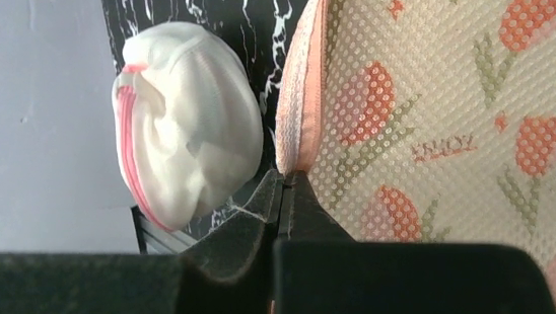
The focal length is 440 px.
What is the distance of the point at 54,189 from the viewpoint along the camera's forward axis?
645 mm

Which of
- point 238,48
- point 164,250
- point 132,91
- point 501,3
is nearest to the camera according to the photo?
point 501,3

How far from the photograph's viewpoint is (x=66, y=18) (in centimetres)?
61.2

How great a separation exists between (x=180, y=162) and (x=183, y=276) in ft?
0.992

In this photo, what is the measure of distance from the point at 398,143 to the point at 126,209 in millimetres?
622

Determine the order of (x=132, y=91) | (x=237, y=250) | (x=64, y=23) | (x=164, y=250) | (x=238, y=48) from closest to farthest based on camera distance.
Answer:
1. (x=237, y=250)
2. (x=132, y=91)
3. (x=238, y=48)
4. (x=64, y=23)
5. (x=164, y=250)

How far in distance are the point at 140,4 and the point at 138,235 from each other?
380 millimetres

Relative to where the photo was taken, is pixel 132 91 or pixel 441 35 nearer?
pixel 441 35

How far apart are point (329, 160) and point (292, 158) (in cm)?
2.9

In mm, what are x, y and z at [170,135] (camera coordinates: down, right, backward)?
(-17, -78, -331)

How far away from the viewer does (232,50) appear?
0.362 meters

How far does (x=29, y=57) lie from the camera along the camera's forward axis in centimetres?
59.6

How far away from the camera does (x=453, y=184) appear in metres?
0.169

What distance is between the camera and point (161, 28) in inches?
14.83

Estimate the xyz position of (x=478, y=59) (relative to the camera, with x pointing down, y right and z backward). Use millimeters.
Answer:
(-37, 75, -157)

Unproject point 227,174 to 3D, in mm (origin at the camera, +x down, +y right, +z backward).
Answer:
(14, -39, -357)

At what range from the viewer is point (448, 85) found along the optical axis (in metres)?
0.160

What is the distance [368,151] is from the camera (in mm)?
167

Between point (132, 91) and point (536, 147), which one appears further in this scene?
point (132, 91)

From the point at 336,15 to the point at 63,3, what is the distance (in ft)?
1.873

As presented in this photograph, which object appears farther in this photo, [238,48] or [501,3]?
[238,48]

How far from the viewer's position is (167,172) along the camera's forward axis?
1.106 ft

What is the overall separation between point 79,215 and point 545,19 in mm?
664
